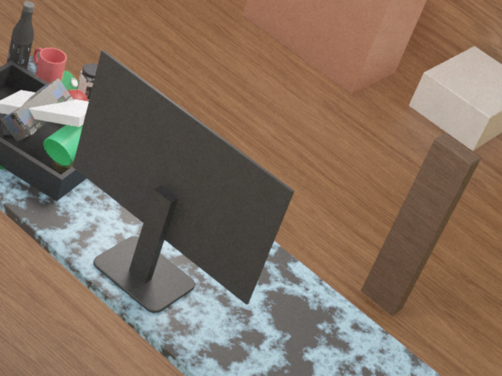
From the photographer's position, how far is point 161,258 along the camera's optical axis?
9.808 feet

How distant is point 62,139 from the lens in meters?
3.070

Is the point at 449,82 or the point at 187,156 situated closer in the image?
the point at 187,156

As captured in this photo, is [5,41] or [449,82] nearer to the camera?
[5,41]

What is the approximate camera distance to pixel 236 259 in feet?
8.914

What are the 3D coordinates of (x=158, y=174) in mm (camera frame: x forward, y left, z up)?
(2770, 216, 32)

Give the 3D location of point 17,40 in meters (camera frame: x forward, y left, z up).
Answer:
(3.318, 0.649, 0.411)

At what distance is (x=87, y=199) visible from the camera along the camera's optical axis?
10.146 ft

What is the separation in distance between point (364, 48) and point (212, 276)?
9.175ft

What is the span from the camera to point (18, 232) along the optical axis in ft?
13.873

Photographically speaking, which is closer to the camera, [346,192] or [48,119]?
[48,119]

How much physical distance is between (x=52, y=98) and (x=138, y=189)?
1.550 ft

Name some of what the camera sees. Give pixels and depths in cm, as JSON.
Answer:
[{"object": "box", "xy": [24, 117], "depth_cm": 307.0}, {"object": "bottle", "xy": [22, 37], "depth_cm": 331.1}]

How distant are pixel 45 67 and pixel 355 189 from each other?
1948 mm

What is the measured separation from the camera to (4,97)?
10.856ft

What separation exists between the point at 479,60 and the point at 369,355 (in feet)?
9.967

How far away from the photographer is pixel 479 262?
15.905 feet

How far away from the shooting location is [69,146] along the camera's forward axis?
10.073 feet
